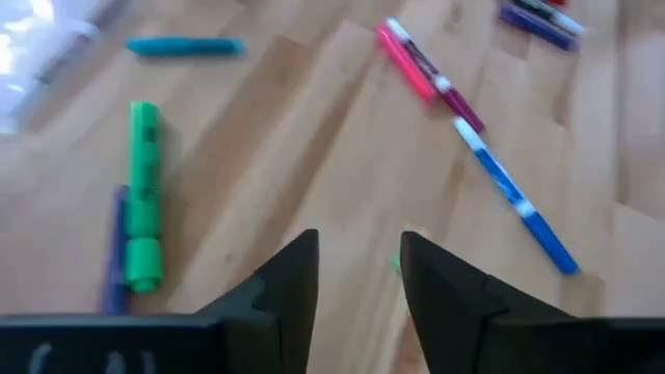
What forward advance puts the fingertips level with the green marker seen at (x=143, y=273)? 58 millimetres
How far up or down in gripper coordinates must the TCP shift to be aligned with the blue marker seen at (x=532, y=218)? 43 millimetres down
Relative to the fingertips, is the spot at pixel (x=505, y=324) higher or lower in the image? Lower
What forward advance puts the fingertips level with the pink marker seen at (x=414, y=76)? 204 millimetres
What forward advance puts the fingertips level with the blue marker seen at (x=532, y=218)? 119 millimetres
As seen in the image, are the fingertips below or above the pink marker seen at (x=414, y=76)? Below
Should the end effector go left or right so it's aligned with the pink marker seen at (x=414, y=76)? Right
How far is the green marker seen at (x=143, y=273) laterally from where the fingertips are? 114 millimetres left
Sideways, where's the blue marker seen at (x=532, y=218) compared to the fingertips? 128 millimetres right
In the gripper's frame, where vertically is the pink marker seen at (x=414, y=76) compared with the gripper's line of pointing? 50 millimetres up
